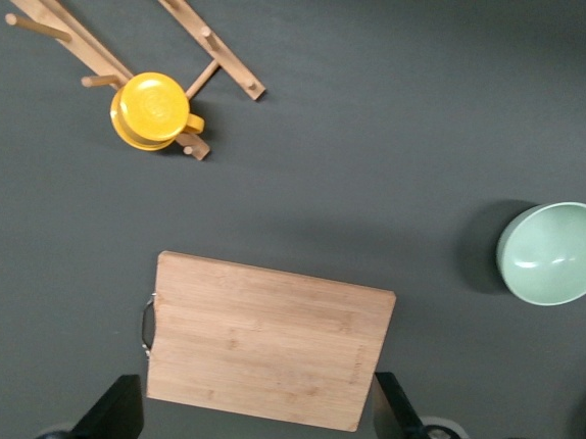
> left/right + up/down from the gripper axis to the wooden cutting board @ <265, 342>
1.6 centimetres to the left, then 10.8 centimetres down
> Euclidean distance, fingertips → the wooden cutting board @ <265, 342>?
~41.6 centimetres
